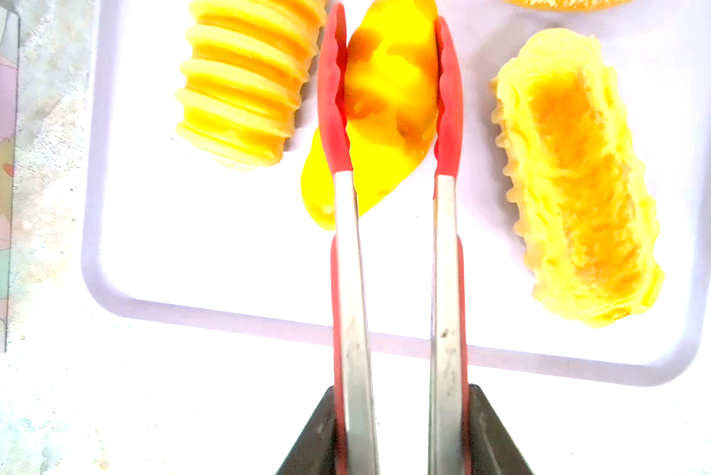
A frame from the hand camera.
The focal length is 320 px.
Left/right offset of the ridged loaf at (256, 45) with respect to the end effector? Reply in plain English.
7.1 cm left to line up with the ridged loaf at (256, 45).

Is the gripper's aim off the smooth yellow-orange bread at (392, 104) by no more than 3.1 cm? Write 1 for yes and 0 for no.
0

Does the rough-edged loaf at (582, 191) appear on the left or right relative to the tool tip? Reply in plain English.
It's right for the rough-edged loaf at (582, 191).

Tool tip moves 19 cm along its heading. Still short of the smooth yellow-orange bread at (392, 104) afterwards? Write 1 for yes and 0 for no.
0

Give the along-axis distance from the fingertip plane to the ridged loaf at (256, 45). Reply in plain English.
Approximately 11.9 cm.

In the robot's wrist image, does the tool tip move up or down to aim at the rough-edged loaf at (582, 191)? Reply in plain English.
It's up.

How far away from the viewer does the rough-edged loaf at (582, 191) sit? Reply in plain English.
It's about 15.3 cm away.

